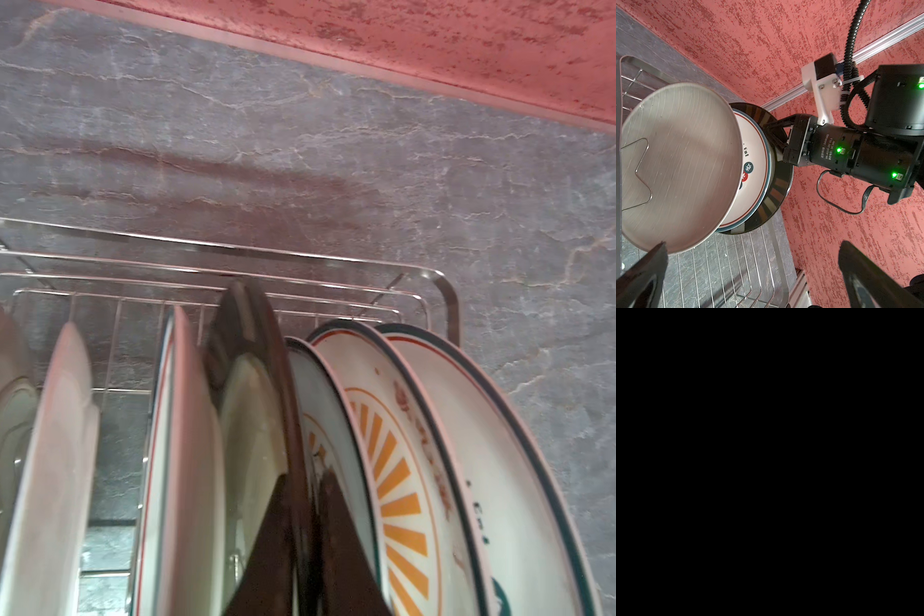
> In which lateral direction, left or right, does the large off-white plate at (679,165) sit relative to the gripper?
left
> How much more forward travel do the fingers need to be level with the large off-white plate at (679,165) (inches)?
5
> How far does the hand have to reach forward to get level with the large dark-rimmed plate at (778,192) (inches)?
6
